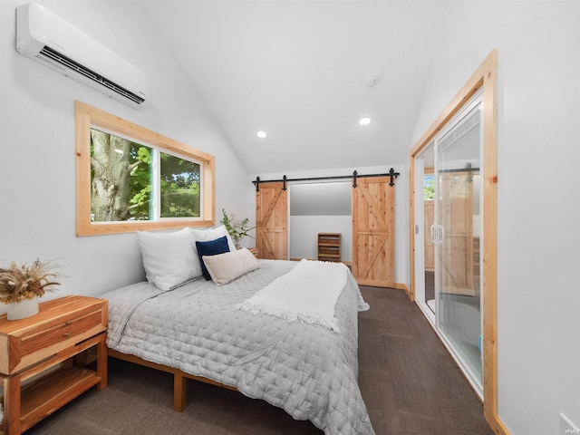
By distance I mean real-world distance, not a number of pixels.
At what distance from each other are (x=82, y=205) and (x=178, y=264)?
0.86 meters

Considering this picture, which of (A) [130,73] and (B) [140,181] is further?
(B) [140,181]

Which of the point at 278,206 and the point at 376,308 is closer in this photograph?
the point at 376,308

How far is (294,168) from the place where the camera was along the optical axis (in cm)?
439

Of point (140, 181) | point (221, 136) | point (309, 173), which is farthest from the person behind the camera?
point (309, 173)

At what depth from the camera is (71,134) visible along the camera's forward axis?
1.79 metres

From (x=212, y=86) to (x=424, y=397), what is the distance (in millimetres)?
3782

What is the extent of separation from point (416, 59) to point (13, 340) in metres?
3.84

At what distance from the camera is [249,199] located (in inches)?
186

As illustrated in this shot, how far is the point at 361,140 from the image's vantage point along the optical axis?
11.8ft

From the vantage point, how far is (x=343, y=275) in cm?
229

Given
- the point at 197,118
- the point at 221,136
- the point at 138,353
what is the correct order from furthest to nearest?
the point at 221,136 → the point at 197,118 → the point at 138,353

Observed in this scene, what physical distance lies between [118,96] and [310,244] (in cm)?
478

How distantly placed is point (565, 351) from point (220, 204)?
361 cm

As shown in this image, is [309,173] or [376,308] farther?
[309,173]

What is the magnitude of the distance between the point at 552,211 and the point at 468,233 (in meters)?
1.02

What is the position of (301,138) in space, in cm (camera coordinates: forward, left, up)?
(371, -18, 126)

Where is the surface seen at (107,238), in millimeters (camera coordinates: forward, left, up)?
(2051, 1606, -187)

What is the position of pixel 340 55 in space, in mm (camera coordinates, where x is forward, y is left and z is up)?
(2561, -552, 1776)

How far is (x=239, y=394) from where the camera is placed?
1606mm

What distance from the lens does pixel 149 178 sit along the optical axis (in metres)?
2.68

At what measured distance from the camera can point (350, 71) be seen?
2.69 metres

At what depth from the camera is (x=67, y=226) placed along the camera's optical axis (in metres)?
1.77
